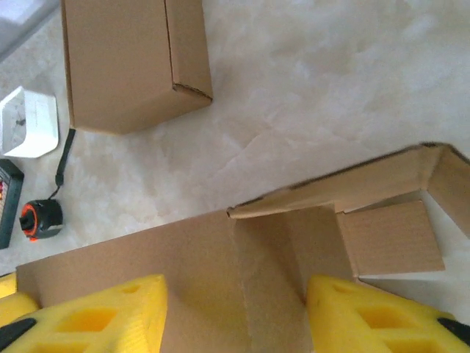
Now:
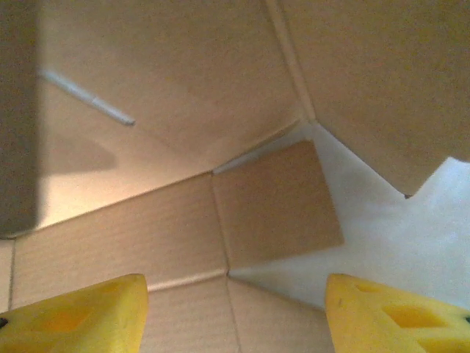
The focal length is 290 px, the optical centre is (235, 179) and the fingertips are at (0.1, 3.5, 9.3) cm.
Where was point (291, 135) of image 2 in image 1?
[409, 195]
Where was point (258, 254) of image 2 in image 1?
[381, 268]
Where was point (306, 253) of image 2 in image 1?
[417, 272]
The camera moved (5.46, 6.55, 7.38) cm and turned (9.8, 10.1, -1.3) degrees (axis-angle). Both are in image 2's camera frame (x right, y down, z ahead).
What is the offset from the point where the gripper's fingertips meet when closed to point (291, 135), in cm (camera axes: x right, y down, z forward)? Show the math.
Same point in image 1: (409, 195)
Lens distortion: small
With the camera's turn undone = (409, 195) rotated by (-9.8, -10.1, 1.3) degrees = (348, 246)
Parallax in y = 246 - 135 = 111 px
Pixels from centre = 246 - 179 = 67 px
Depth = (focal length × move down - pixels from centre × move ahead) / parallax = (290 × 6.55 - 67 × 7.38) / 111 = (1899.5 - 494.46) / 111 = 1405.04 / 111 = 12.7 cm
Right of the camera = (x - centre x) × depth / focal length = (291 - 235) × 12.7 / 290 = 2.5 cm
Down from the camera = (y - centre y) × depth / focal length = (135 - 179) × 12.7 / 290 = -1.9 cm
Offset = (right, down, depth) - fingertips = (2.5, -1.9, 12.7) - (0.1, 3.5, 9.3) = (2.4, -5.4, 3.4) cm
Would the fingertips close on that exact spot? no
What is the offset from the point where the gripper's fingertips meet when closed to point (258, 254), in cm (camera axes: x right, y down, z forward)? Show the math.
Same point in image 1: (381, 268)
Lens distortion: small
With the camera's turn undone = (381, 268) rotated by (-9.8, -10.1, 1.3) degrees = (326, 320)
Parallax in x = 326 - 258 = 68 px
Pixels from centre = 326 - 235 = 91 px
Depth = (focal length × move right - pixels from centre × move ahead) / parallax = (290 × 5.46 - 91 × 7.38) / 68 = (1583.4 - 671.58) / 68 = 911.82 / 68 = 13.4 cm
Right of the camera = (x - centre x) × depth / focal length = (258 - 235) × 13.4 / 290 = 1.1 cm
Down from the camera = (y - centre y) × depth / focal length = (254 - 179) × 13.4 / 290 = 3.5 cm
Offset = (right, down, depth) - fingertips = (1.1, 3.5, 13.4) - (0.1, 3.5, 9.3) = (1.0, 0.0, 4.1) cm
Would the fingertips close on that exact spot? no
